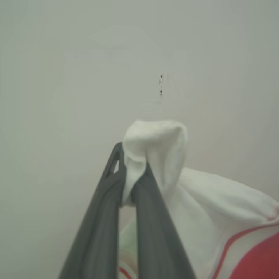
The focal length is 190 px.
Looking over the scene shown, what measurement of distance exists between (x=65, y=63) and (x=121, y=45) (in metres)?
0.120

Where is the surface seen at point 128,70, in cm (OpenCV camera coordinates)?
(-2.4, -14.6, 39.5)

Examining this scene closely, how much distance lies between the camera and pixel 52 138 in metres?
0.387

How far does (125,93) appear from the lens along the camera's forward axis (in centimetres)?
40.2

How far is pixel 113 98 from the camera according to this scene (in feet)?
1.278

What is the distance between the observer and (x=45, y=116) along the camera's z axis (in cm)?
36.5

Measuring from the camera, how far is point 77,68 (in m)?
0.364

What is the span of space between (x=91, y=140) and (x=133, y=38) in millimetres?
235

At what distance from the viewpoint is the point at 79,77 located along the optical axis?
0.366 metres

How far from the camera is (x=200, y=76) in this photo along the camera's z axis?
436mm

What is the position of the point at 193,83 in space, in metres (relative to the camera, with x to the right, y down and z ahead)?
(0.125, -0.130, 0.437)

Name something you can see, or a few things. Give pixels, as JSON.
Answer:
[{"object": "plain pale grey wall", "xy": [6, 97]}]

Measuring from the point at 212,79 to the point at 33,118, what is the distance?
399 mm

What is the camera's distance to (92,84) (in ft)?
1.221
